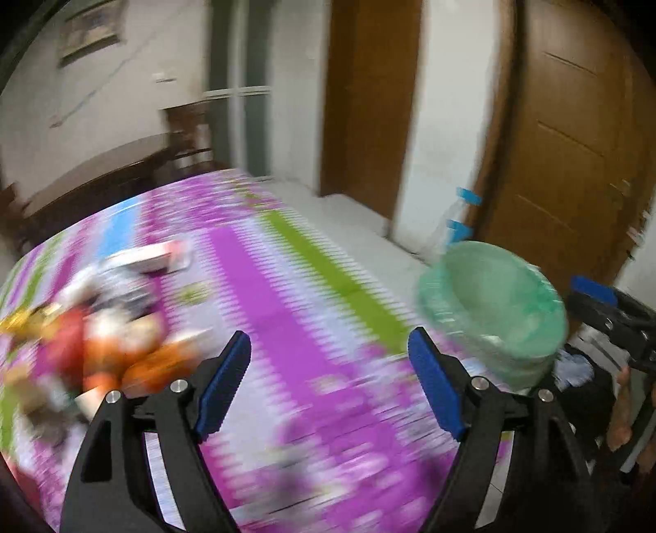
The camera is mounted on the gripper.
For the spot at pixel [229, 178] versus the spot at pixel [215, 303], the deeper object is the spot at pixel [229, 178].
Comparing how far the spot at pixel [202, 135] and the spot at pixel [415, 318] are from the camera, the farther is the spot at pixel [202, 135].
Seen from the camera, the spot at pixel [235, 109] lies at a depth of 186.2 centimeters.
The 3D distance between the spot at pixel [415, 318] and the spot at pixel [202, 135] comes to 224.9 centimeters.
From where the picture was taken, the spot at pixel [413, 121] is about 118.9 centimeters away.
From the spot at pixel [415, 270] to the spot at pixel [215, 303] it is 140.0 centimeters.
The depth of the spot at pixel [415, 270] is 148.4 centimeters.
